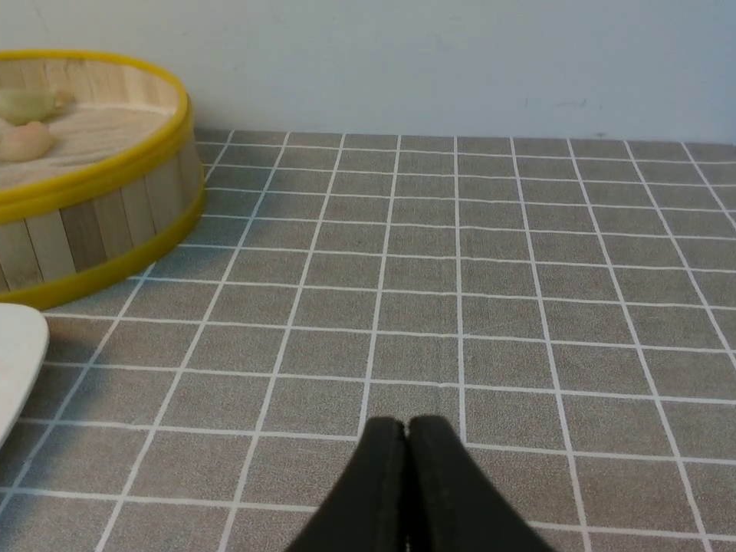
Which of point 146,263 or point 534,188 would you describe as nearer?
point 146,263

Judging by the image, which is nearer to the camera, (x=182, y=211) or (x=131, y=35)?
(x=182, y=211)

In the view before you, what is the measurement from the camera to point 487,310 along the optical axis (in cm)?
39.2

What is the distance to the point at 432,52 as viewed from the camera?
1.842 feet

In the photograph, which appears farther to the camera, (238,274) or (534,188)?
(534,188)

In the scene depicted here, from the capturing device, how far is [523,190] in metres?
0.517

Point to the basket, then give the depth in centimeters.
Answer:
(70, 229), 38.4 centimeters

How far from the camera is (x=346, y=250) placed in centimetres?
44.8

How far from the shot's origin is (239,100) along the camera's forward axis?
1.961 feet

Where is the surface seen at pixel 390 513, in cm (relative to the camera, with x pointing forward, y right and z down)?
(8.4, 0.3, 2.9)

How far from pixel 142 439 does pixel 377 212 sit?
0.778 feet

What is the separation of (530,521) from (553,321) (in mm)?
136

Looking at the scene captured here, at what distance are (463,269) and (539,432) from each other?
137mm

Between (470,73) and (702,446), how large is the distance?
14.27 inches

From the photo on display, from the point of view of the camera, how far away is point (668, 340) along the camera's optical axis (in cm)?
37.0

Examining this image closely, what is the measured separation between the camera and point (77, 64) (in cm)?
55.5

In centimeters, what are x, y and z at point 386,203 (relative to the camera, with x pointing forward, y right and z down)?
(50.1, 1.4, -5.2)

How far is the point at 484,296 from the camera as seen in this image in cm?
40.4
